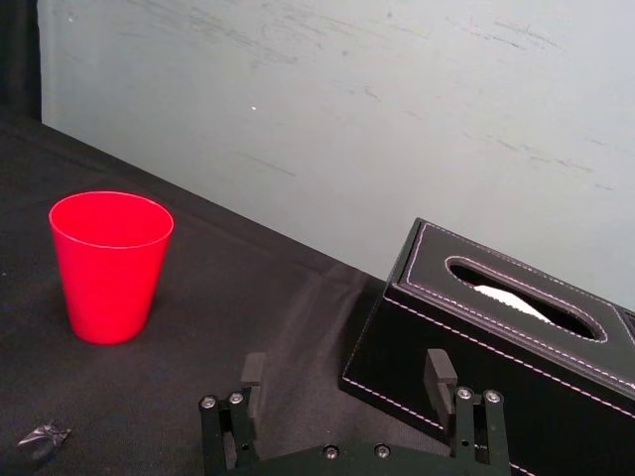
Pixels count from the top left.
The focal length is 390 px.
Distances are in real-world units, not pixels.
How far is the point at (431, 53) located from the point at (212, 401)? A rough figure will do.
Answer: roughly 59 cm
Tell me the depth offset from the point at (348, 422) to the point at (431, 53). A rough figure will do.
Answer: The gap is 32 cm.
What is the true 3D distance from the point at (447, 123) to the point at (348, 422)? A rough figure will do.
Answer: Roughly 50 cm in a straight line.
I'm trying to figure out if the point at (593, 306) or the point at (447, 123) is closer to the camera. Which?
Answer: Pretty sure it's the point at (593, 306).
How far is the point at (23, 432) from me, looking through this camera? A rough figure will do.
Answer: That's 19 cm.
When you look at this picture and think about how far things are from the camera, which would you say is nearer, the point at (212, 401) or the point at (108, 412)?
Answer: That's the point at (212, 401).
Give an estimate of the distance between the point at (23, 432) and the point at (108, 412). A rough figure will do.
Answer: Straight line: 4 cm.
